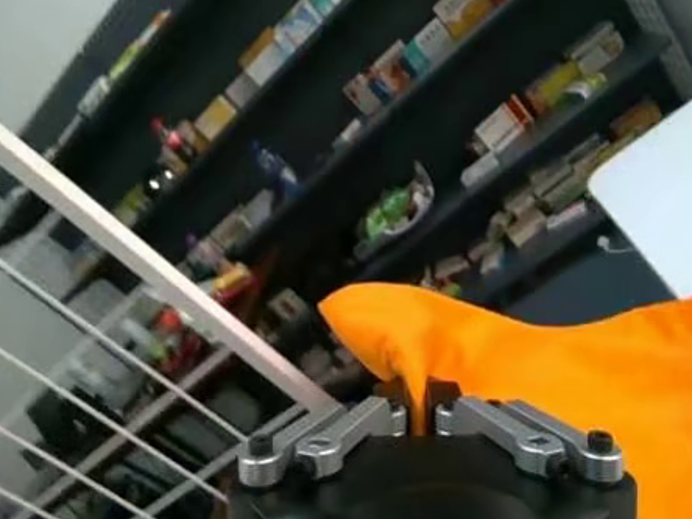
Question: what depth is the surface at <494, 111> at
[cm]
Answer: 168.4

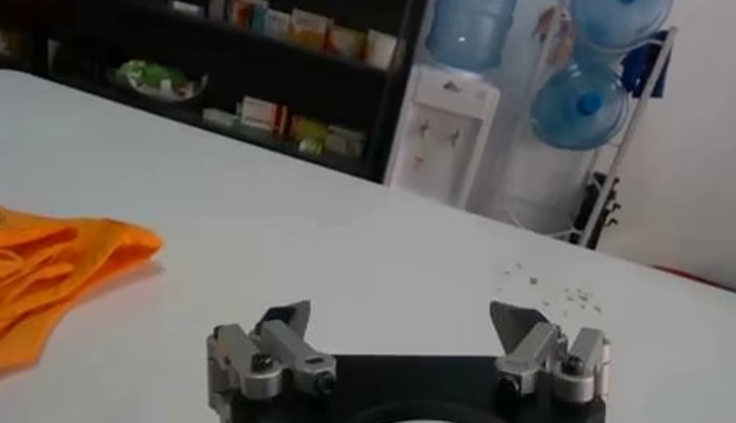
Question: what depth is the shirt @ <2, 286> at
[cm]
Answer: 29.6

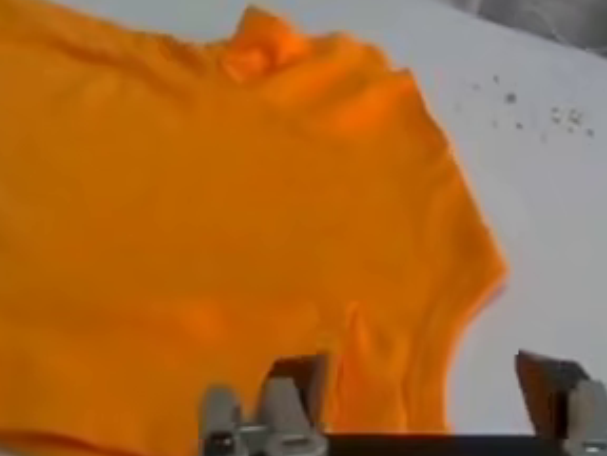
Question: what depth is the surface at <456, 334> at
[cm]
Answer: 34.0

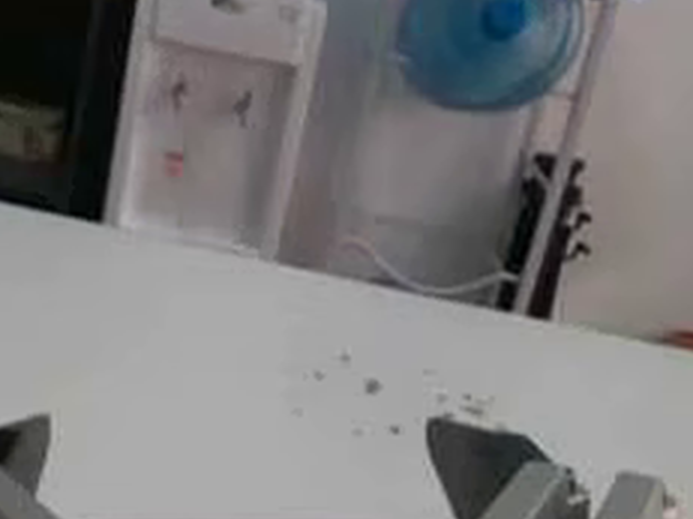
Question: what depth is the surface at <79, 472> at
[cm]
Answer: 40.1

